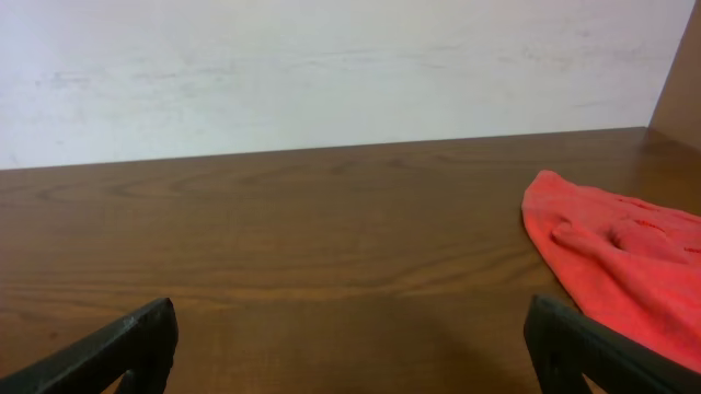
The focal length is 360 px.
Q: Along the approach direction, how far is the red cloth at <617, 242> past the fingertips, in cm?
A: 24.1 centimetres
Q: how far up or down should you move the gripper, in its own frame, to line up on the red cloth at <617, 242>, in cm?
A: 12.4 centimetres down
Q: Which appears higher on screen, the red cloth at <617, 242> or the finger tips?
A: the red cloth at <617, 242>
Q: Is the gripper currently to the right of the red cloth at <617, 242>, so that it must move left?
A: no
